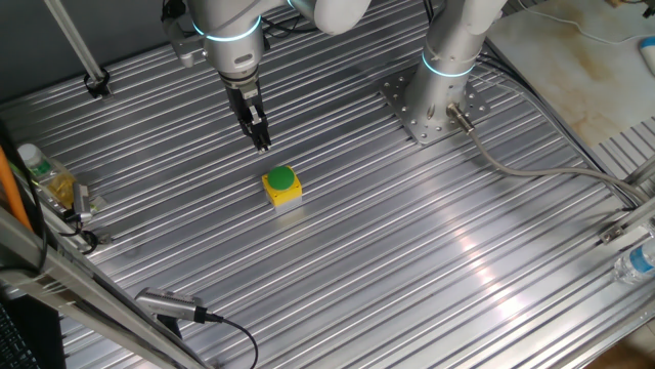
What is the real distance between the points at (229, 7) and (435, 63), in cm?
57.5
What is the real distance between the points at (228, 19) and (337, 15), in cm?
15.1
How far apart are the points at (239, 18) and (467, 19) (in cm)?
49.2
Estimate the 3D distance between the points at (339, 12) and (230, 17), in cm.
15.1
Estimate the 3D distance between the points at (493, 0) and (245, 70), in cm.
50.2
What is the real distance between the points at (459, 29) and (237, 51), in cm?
49.2
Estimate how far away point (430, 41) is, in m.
1.048
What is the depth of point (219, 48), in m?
0.705
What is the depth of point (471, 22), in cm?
93.5
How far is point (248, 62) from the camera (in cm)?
73.9
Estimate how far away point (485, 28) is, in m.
0.978
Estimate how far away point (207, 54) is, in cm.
72.8
